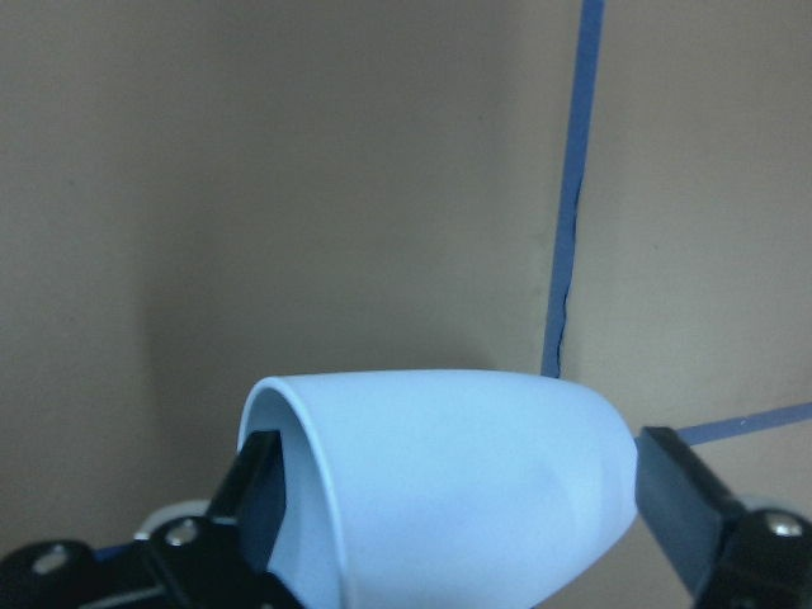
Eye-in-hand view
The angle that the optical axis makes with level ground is 62°.
